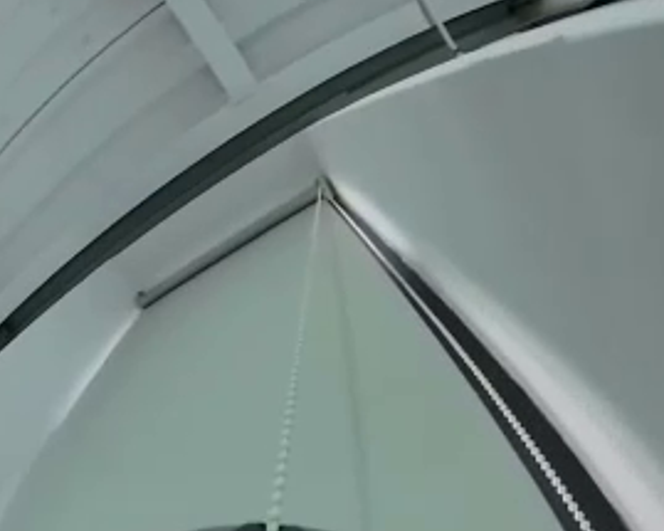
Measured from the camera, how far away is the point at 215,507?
29.0cm

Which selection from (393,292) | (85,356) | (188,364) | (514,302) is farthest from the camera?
(85,356)

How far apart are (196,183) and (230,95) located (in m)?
0.31

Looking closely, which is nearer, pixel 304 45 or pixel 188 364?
pixel 188 364

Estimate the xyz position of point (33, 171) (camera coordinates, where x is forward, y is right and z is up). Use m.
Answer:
(1.259, -1.184, 0.444)

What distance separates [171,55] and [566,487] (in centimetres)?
153.9

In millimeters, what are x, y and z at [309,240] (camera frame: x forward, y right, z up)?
(854, -49, 57)

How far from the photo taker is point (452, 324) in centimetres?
37.9

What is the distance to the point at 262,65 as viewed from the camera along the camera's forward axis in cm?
129.1

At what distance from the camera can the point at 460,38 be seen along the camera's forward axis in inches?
51.49

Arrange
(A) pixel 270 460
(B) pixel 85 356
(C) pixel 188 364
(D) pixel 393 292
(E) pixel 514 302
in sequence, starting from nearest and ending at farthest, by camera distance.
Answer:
(E) pixel 514 302, (A) pixel 270 460, (D) pixel 393 292, (C) pixel 188 364, (B) pixel 85 356

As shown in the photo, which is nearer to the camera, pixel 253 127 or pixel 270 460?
pixel 270 460

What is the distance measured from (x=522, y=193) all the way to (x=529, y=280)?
0.06 m

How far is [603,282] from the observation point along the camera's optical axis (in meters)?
0.13

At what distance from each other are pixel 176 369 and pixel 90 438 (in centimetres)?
20.4

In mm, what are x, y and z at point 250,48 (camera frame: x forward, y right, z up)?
(1267, -265, 780)

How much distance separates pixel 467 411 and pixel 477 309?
0.301ft

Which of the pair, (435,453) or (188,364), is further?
(188,364)

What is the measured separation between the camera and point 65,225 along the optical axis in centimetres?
133.1

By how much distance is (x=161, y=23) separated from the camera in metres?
1.19

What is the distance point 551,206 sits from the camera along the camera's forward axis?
144mm

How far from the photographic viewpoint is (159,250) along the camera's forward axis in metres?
1.15

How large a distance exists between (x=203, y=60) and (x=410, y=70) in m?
0.72
